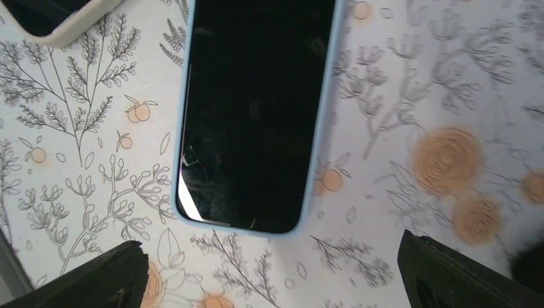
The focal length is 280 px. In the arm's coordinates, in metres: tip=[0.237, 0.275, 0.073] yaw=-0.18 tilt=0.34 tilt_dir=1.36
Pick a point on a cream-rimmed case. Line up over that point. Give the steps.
Cream-rimmed case: at (58, 29)
Spot straight below the gripper: (278, 206)
Gap right in the image ≈ -0.113 m
Gap up in the image ≈ 0.096 m
Image right, in the arm's axes = (cos(yaw), sin(yaw)) = (cos(-0.18), sin(-0.18)) = (0.984, -0.179)
Image up, in the arm's axes = (-sin(yaw), cos(yaw)) = (0.179, 0.984)
Move = gap right × image right + gap up × image up = -0.113 × (0.984, -0.179) + 0.096 × (0.179, 0.984) = (-0.094, 0.115) m
New position = tip + move = (0.237, 0.275) + (-0.094, 0.115) = (0.143, 0.390) m
Distance to move = √((-0.094)² + 0.115²) = 0.149 m
Lined up before the move (within 0.02 m)? 0.149 ≥ 0.02, so no
